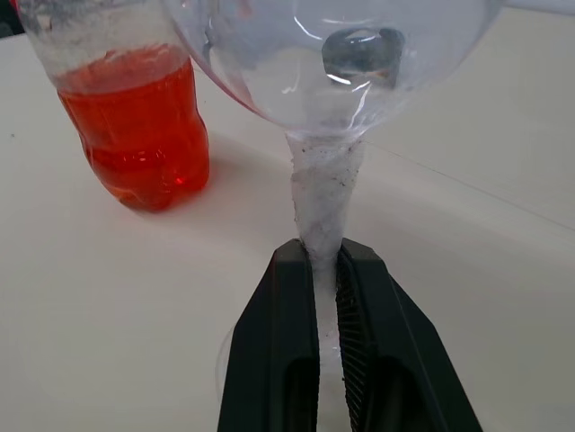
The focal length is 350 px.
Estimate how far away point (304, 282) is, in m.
0.072
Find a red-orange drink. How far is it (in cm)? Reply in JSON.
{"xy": [130, 105], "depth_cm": 15.9}
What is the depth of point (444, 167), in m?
0.218
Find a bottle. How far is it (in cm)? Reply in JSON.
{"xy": [114, 58], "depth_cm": 14.6}
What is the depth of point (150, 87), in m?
0.159
